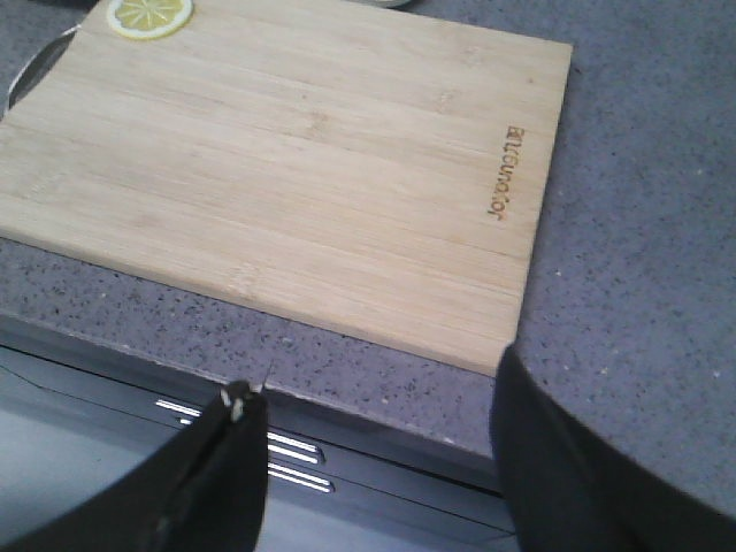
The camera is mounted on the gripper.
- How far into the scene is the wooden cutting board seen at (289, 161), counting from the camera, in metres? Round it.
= 0.34
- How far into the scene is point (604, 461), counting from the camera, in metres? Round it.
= 0.08
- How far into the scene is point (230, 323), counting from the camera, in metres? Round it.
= 0.31
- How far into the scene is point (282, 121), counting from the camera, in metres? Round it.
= 0.35
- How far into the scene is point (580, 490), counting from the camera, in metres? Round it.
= 0.07
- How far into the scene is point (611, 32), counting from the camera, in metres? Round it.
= 0.42
